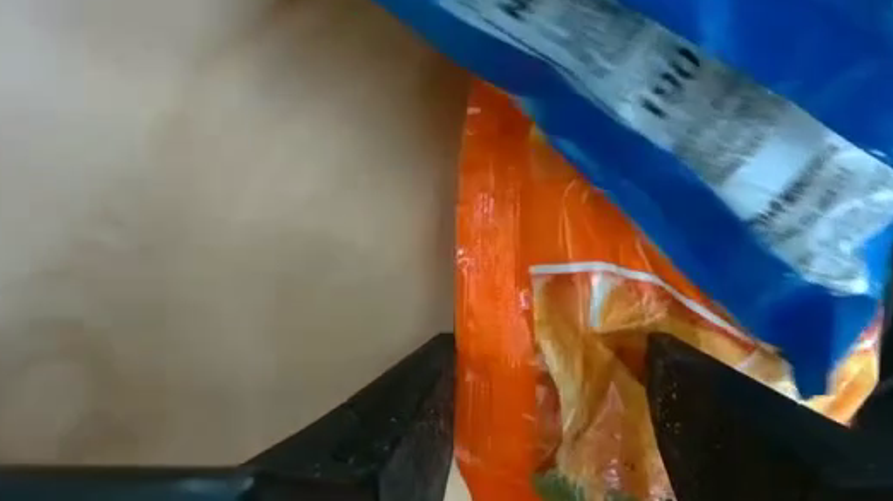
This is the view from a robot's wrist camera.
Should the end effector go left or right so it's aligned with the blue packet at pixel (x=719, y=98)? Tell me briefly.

Right.

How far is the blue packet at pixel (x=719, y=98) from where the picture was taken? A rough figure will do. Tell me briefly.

Looks like 3 in.

